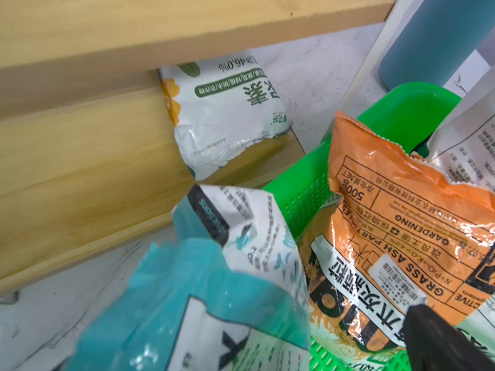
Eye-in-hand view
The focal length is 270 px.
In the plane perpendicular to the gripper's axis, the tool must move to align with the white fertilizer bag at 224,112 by 57 mm left and 16 mm up.
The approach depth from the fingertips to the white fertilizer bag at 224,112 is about 193 mm.
